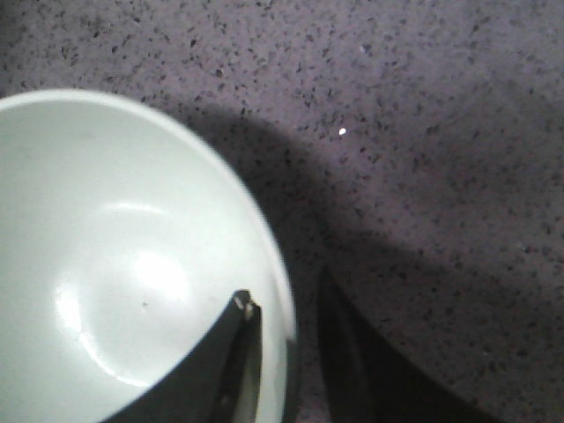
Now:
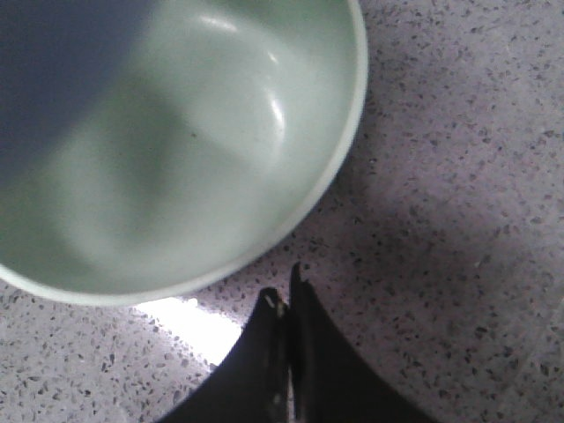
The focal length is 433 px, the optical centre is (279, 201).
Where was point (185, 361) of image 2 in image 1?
out of view
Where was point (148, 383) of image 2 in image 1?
out of view
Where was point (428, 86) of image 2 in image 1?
[387, 206]
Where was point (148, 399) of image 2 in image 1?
out of view
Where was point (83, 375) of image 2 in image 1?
out of view
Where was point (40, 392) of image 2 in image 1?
out of view
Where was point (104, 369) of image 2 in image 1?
out of view
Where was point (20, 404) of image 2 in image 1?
out of view
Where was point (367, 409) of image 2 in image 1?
on the gripper
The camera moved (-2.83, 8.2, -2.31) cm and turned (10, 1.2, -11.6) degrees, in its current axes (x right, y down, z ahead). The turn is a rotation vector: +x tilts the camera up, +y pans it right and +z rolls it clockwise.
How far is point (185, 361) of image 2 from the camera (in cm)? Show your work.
In image 1: out of view, so can't triangulate
Depth: about 15.7 cm
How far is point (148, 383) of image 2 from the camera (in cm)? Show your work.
In image 1: out of view, so can't triangulate
Depth: about 15.6 cm
